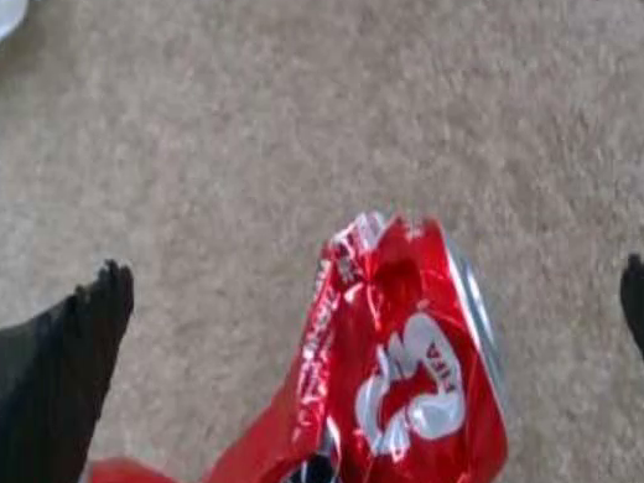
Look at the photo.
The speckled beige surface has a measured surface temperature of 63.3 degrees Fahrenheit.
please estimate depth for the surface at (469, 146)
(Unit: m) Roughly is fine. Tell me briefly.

Maybe 0.23 meters.

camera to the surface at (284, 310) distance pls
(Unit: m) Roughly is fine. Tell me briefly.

That's 0.22 meters.

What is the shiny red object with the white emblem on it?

It looks like a crumpled drink can.

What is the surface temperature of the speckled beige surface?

Its surface temperature is 63.3 degrees Fahrenheit.

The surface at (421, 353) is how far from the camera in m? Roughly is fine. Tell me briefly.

0.16 meters.

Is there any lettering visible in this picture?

Yes, there is.

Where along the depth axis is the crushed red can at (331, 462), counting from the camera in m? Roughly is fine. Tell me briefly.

Depth: 0.16 meters.

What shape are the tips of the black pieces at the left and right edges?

They narrow to blunt, somewhat jagged tips.

